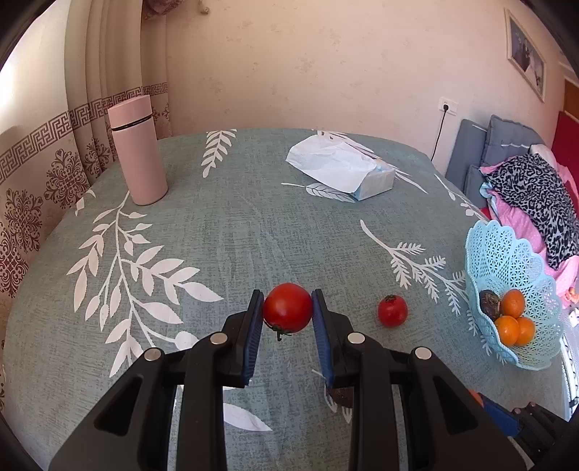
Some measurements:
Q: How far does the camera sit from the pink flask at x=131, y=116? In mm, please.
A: 200 millimeters
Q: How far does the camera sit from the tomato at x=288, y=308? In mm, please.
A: 114 millimeters
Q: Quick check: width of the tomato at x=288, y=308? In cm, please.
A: 2.9 centimeters
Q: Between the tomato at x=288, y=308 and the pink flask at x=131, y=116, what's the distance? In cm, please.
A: 29.0 centimeters
